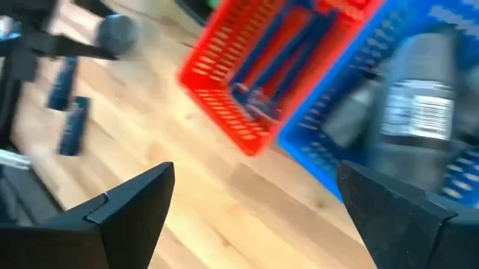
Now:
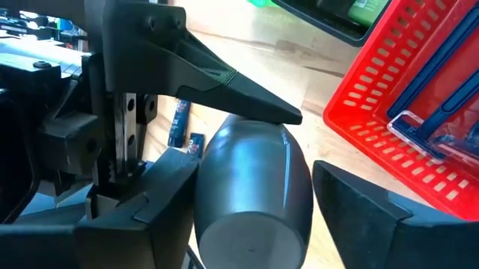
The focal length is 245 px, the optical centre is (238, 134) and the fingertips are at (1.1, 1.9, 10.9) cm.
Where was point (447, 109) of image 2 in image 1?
[260, 82]
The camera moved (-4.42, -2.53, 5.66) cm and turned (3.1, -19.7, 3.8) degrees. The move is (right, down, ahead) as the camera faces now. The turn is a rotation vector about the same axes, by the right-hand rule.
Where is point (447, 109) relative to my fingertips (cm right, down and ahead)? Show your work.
Same point in image 1: (260, 82)
Lens distortion: small
Corrected for the turn = (260, 82) rotated by (-3.1, 19.7, -3.8) degrees = (347, 87)
Parallax in x = 347 − 447 = -100 px
Pixels from centre = 347 − 238 = 109 px
Depth = (focal length × move right − pixels from centre × move ahead) / parallax = (245 × (-4.42) − 109 × 5.66) / (-100) = (-1082.9 − 616.94) / (-100) = -1699.84 / (-100) = 17.0 cm
Right of the camera ≈ 14.8 cm
Down from the camera ≈ -1.8 cm
From the fingertips = (right, down, depth) − fingertips = (14.8, -1.8, 17.0) − (1.1, 1.9, 10.9) = (13.7, -3.7, 6.1) cm
Would closing now pinch that exact spot? no
